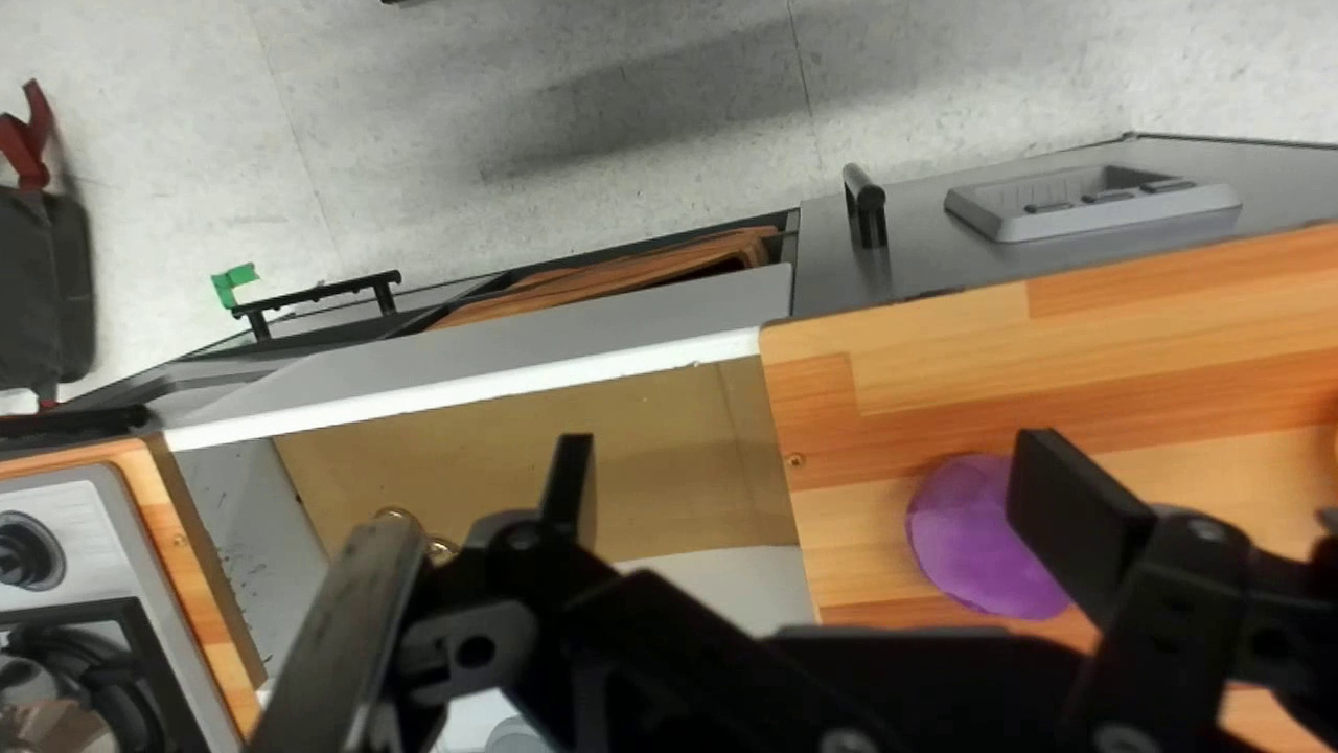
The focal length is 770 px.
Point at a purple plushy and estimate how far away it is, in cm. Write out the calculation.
Position in the image: (973, 555)
Endpoints: (944, 464), (1008, 616)
Apparent size = √((1008 - 944)² + (616 - 464)²) = 165 px
Real size ≈ 6.7 cm
Distance = focal length · real size / apparent size = 770 · 6.7 / 165 = 31.3 cm
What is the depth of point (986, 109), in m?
0.840
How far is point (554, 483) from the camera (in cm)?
13.5
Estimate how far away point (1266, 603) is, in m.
0.110
